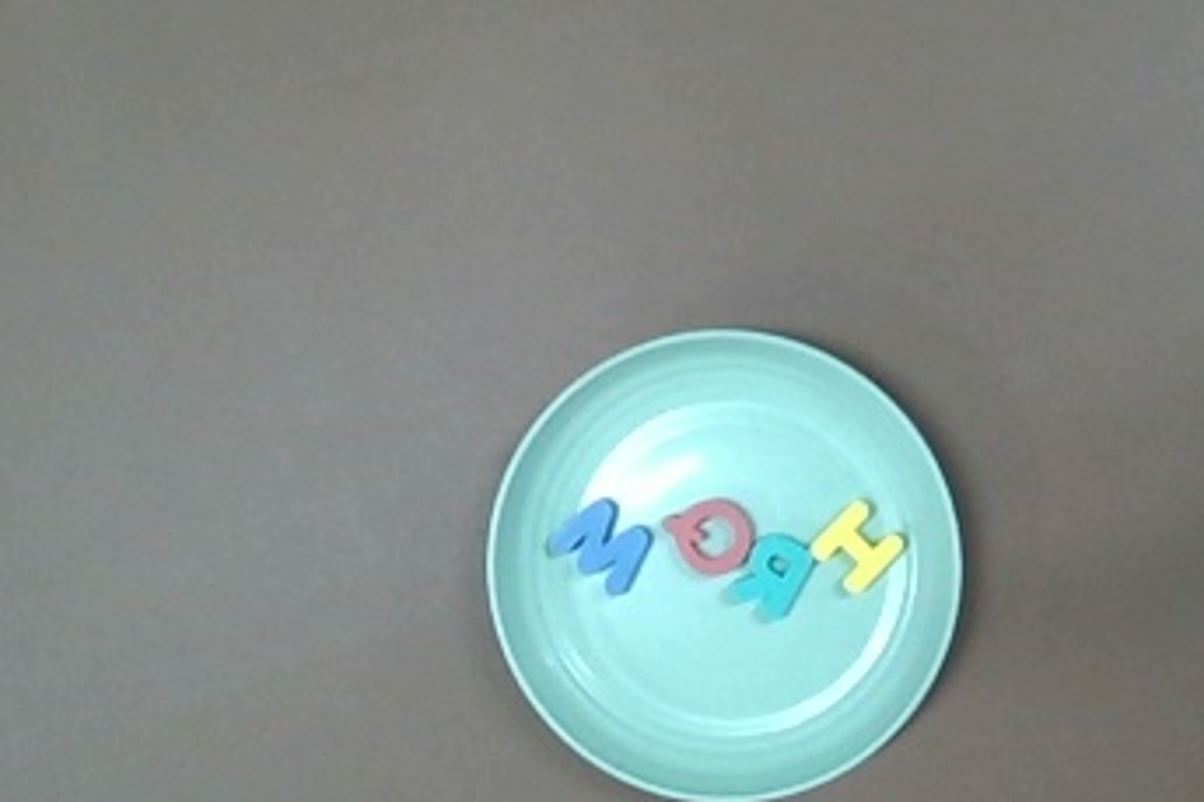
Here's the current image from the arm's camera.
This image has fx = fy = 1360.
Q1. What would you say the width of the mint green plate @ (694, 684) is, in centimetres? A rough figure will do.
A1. 20 centimetres

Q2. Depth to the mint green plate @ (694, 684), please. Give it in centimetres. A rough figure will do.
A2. 59 centimetres

